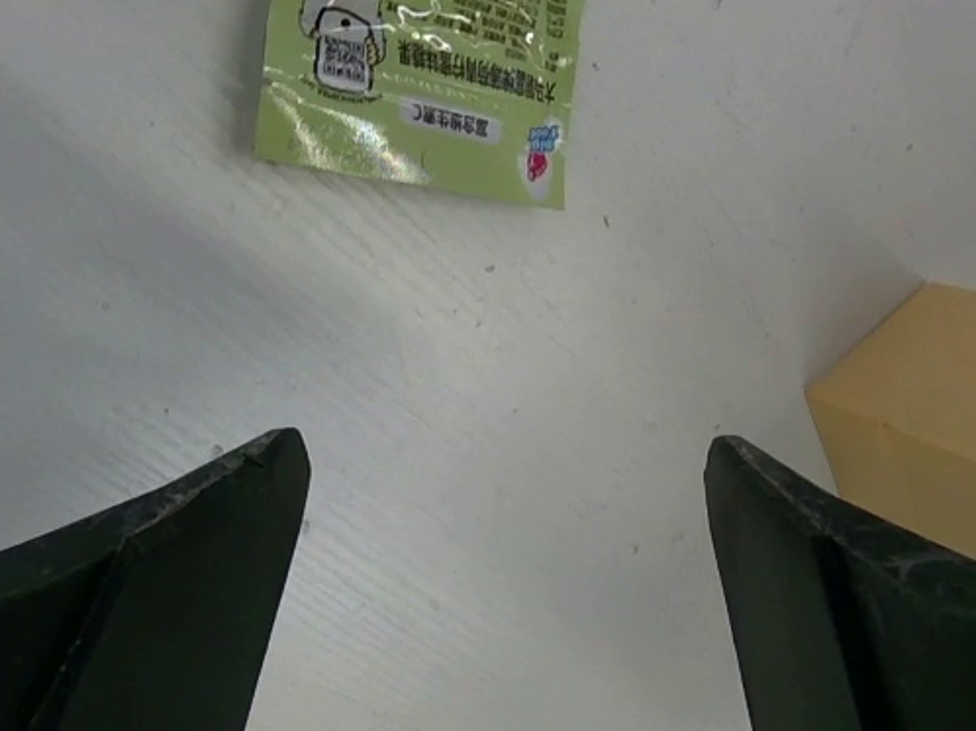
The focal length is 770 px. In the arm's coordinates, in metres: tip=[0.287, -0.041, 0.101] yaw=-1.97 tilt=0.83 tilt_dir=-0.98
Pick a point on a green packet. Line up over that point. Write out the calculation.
Green packet: pixel (430, 2)
Going straight down, the gripper lands at: (359, 366)
Offset right in the picture ≈ 0.020 m
Offset up in the picture ≈ 0.097 m
Picture right, in the arm's axes = (cos(yaw), sin(yaw)) = (cos(-1.97), sin(-1.97)) = (-0.389, -0.921)
Picture up, in the arm's axes = (-sin(yaw), cos(yaw)) = (0.921, -0.389)
Move = offset right × picture right + offset up × picture up = 0.020 × (-0.389, -0.921) + 0.097 × (0.921, -0.389) = (0.082, -0.056) m
Goal = tip + move = (0.287, -0.041) + (0.082, -0.056) = (0.369, -0.097) m
Length of the move = √(0.082² + (-0.056)²) = 0.099 m
Lined up to begin with (within 0.02 m)? 0.099 ≥ 0.02, so no
